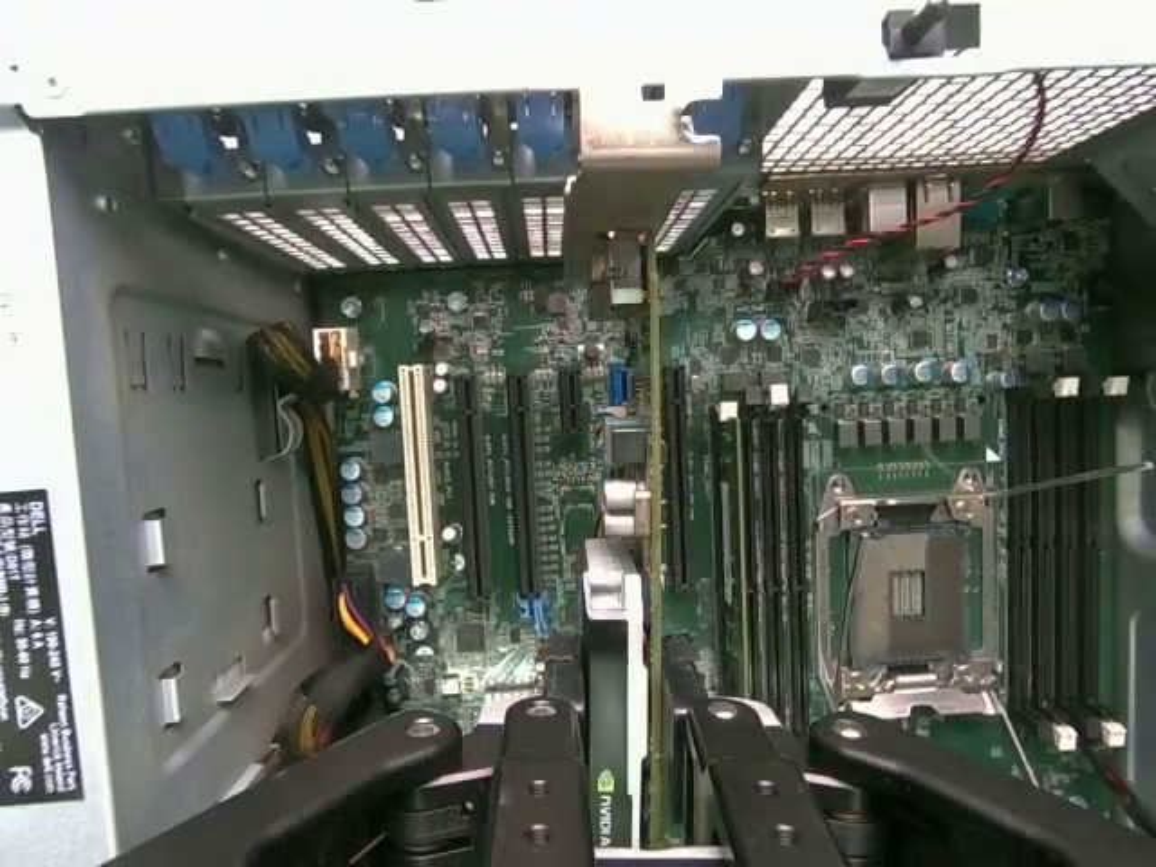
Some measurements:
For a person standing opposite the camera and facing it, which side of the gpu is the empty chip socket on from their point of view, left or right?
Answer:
Left
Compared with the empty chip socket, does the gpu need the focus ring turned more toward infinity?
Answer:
No
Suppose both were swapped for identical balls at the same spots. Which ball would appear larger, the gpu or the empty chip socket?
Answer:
The gpu
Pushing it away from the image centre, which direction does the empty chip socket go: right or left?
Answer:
Right
